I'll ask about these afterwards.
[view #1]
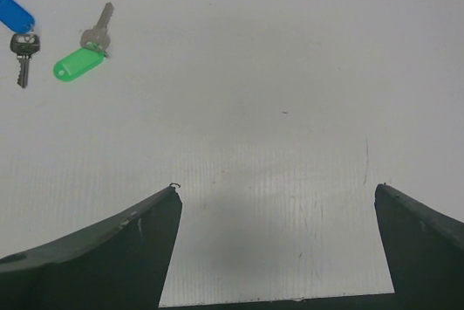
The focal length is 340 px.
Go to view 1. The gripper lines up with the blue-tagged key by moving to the left.
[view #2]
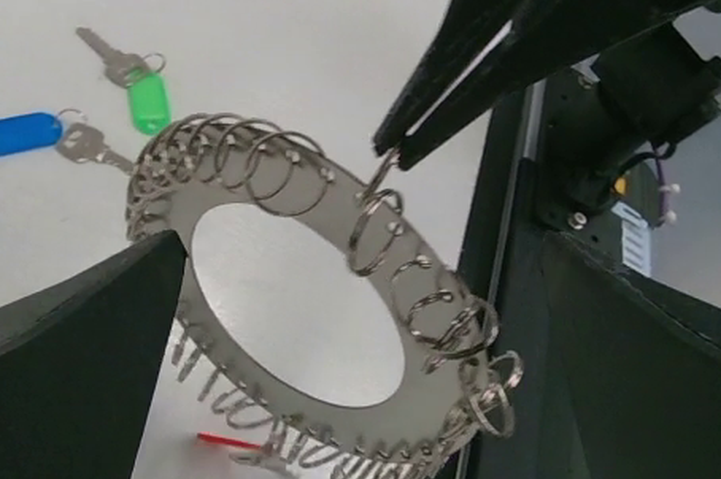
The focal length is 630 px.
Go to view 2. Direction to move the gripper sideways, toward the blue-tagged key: left.
